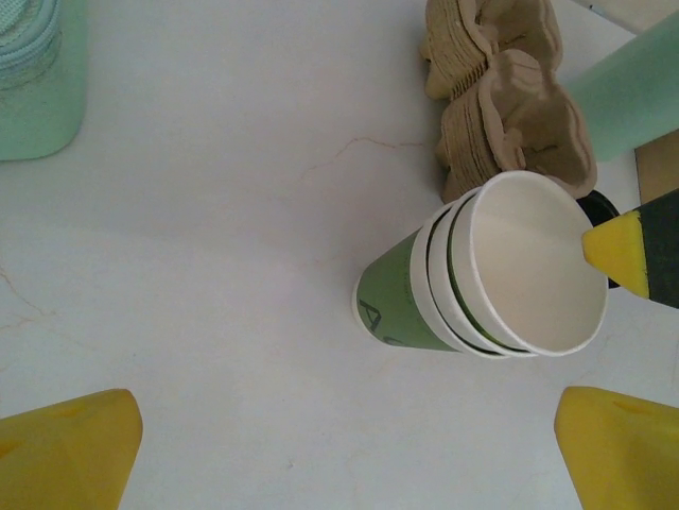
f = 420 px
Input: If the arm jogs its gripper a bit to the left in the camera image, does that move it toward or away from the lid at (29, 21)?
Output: Toward.
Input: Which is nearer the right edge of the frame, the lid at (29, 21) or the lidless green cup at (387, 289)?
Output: The lidless green cup.
